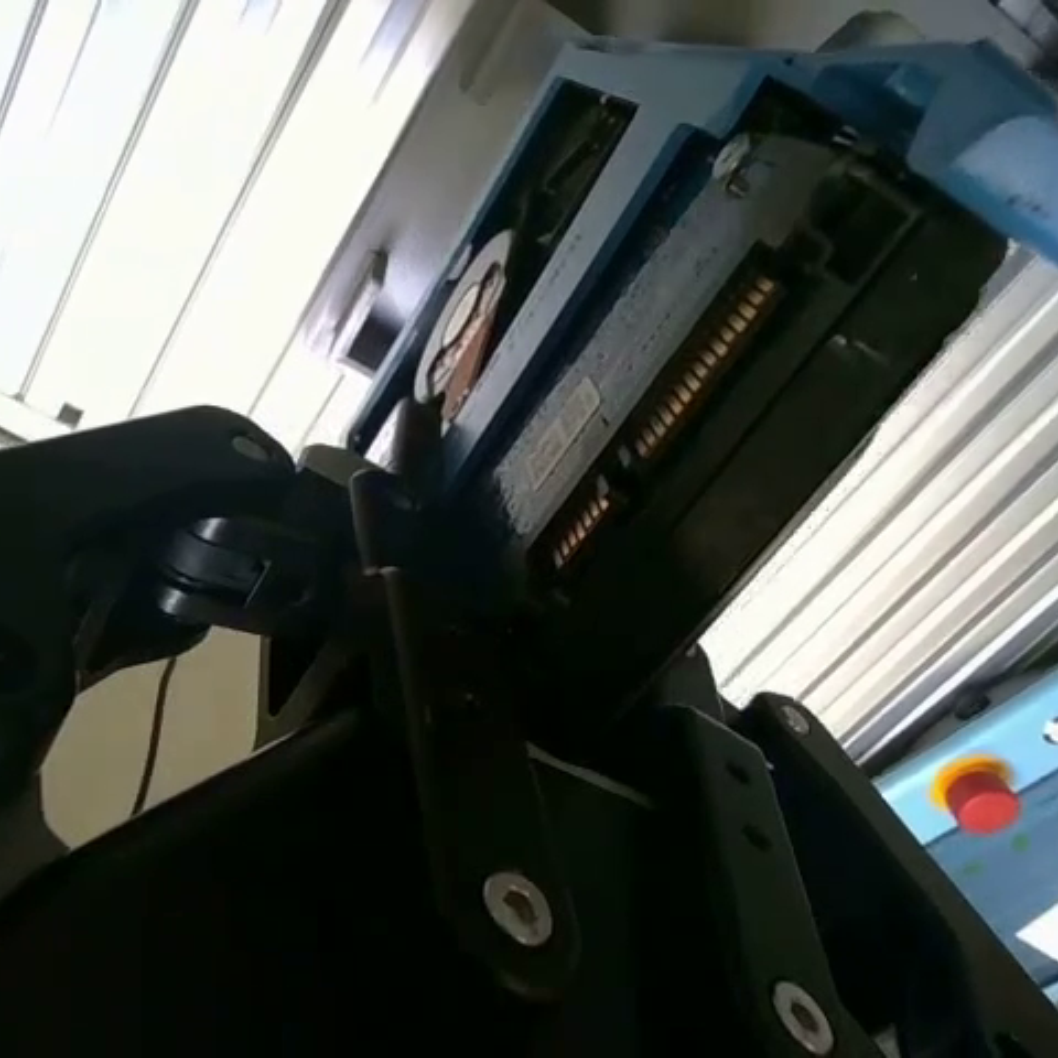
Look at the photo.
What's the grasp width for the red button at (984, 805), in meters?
Maybe 0.028 meters.

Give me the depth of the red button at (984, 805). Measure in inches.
Estimated at 15.7 inches.

